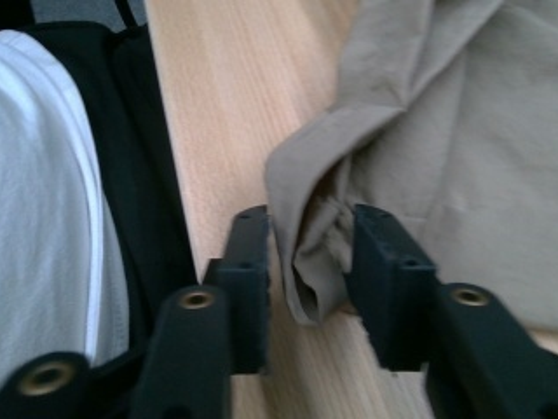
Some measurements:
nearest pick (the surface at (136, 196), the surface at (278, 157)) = surface at (278, 157)
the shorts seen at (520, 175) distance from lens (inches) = 5
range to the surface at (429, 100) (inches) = 6
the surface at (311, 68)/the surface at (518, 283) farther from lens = surface at (311, 68)
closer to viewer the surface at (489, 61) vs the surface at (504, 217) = surface at (504, 217)
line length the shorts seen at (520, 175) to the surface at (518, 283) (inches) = 2
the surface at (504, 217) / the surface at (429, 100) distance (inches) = 2
